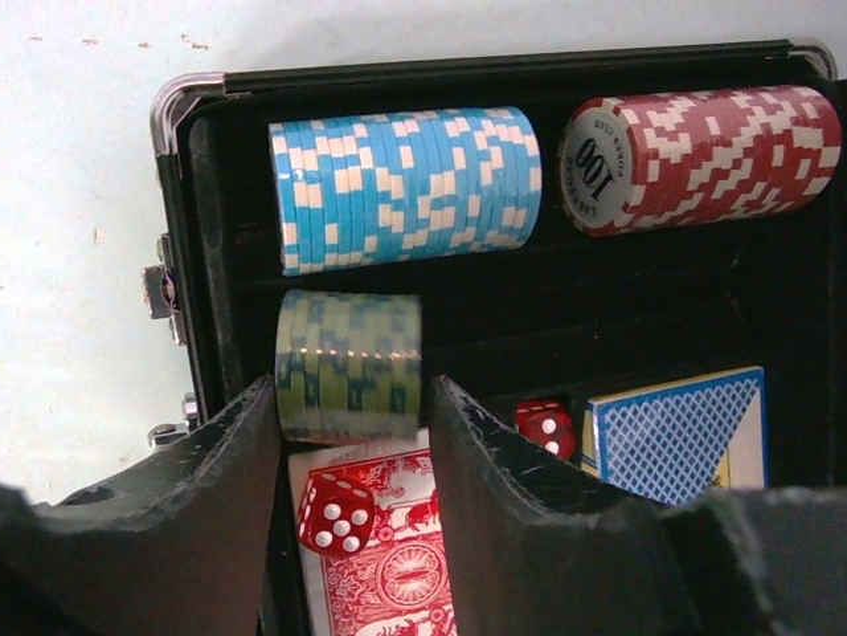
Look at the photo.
1. Check whether the red dice at (x=339, y=504) sits less than 2 inches away from the jaw tips.
yes
2. Does the TCP fall short of the red die at (x=541, y=414) after 0.8 inches along its heading?
no
3. How far to the side of the end effector does the red die at (x=541, y=414) lie? Give it in inches. A rough figure will do.
right 2
